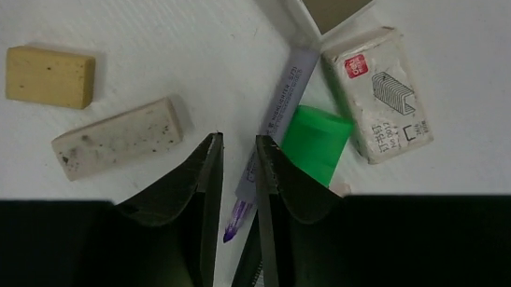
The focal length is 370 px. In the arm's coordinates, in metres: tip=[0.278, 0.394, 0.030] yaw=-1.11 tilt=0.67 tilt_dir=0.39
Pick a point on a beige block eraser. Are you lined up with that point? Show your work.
Beige block eraser: at (50, 76)
Spot straight below the gripper: (235, 125)
Error right in the image ≈ -0.077 m
Error up in the image ≈ 0.026 m
Image right, in the arm's axes = (cos(yaw), sin(yaw)) = (cos(-1.11), sin(-1.11)) = (0.445, -0.896)
Image up, in the arm's axes = (-sin(yaw), cos(yaw)) = (0.896, 0.445)
Move = error right * image right + error up * image up = -0.077 * (0.445, -0.896) + 0.026 * (0.896, 0.445) = (-0.011, 0.081) m
Goal = tip + move = (0.278, 0.394) + (-0.011, 0.081) = (0.267, 0.475) m
Length of the move = sqrt((-0.011)^2 + 0.081^2) = 0.082 m
Lined up (within 0.02 m)? 0.082 >= 0.02, so no
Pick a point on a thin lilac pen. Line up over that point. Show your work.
Thin lilac pen: at (287, 98)
Spot straight below the gripper: (235, 125)
Error right in the image ≈ 0.023 m
Error up in the image ≈ 0.014 m
Image right, in the arm's axes = (cos(yaw), sin(yaw)) = (cos(-1.11), sin(-1.11)) = (0.445, -0.896)
Image up, in the arm's axes = (-sin(yaw), cos(yaw)) = (0.896, 0.445)
Move = error right * image right + error up * image up = 0.023 * (0.445, -0.896) + 0.014 * (0.896, 0.445) = (0.023, -0.014) m
Goal = tip + move = (0.278, 0.394) + (0.023, -0.014) = (0.301, 0.380) m
Length of the move = sqrt(0.023^2 + (-0.014)^2) = 0.027 m
Already lined up (within 0.02 m)? 0.027 >= 0.02, so no
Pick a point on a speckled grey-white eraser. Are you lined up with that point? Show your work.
Speckled grey-white eraser: at (118, 140)
Spot straight below the gripper: (235, 125)
Error right in the image ≈ -0.052 m
Error up in the image ≈ -0.003 m
Image right, in the arm's axes = (cos(yaw), sin(yaw)) = (cos(-1.11), sin(-1.11)) = (0.445, -0.896)
Image up, in the arm's axes = (-sin(yaw), cos(yaw)) = (0.896, 0.445)
Move = error right * image right + error up * image up = -0.052 * (0.445, -0.896) + (-0.003) * (0.896, 0.445) = (-0.026, 0.045) m
Goal = tip + move = (0.278, 0.394) + (-0.026, 0.045) = (0.252, 0.439) m
Length of the move = sqrt((-0.026)^2 + 0.045^2) = 0.052 m
Lined up (within 0.02 m)? 0.052 >= 0.02, so no
